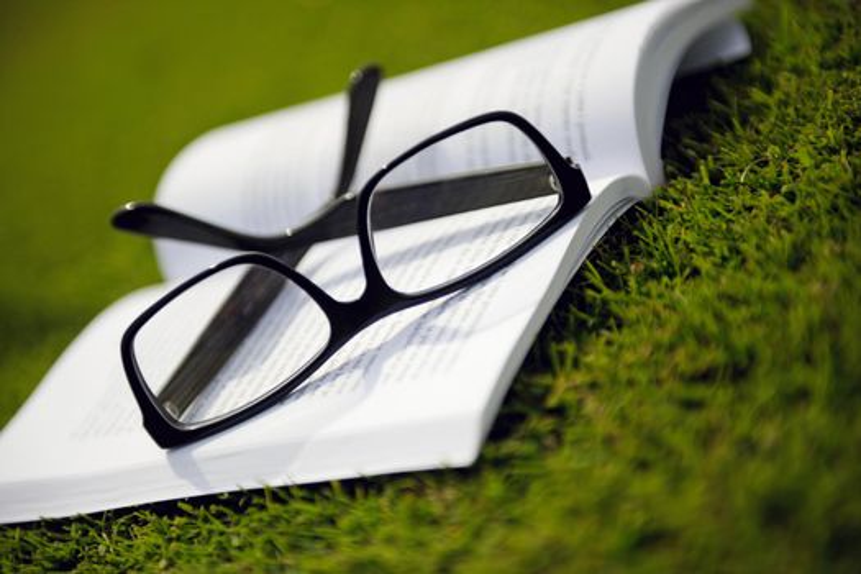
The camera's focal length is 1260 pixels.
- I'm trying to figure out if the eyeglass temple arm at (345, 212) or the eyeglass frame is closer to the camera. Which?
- the eyeglass frame
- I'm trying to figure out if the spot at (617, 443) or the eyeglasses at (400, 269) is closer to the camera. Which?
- the spot at (617, 443)
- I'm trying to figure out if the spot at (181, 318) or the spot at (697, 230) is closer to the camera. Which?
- the spot at (697, 230)
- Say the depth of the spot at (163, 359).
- 355 mm
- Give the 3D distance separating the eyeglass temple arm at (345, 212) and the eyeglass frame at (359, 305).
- 71 mm
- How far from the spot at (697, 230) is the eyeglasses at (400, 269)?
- 78 mm
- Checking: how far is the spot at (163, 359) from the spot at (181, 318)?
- 22 mm
